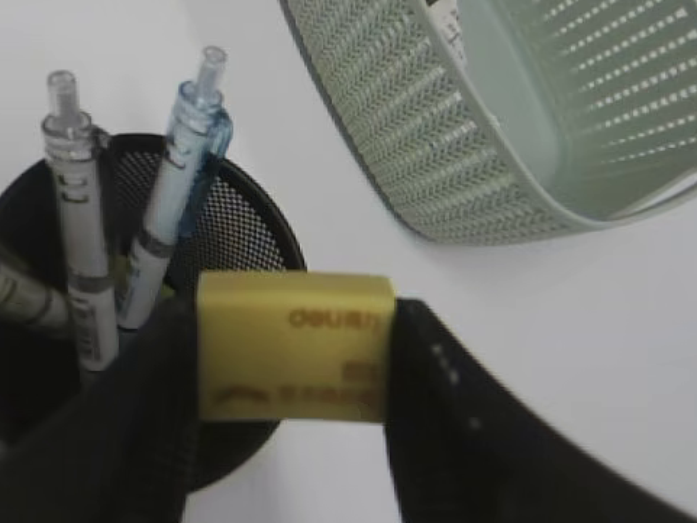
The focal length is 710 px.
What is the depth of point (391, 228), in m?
0.323
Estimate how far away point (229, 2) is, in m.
0.329
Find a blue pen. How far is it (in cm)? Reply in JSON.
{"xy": [200, 123], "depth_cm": 15.5}
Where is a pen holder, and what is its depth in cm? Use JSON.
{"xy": [13, 373], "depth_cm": 17.6}
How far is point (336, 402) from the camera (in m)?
0.114
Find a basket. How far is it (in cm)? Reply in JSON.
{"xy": [587, 116], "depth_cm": 36.6}
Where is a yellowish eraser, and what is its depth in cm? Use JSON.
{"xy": [294, 344], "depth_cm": 11.3}
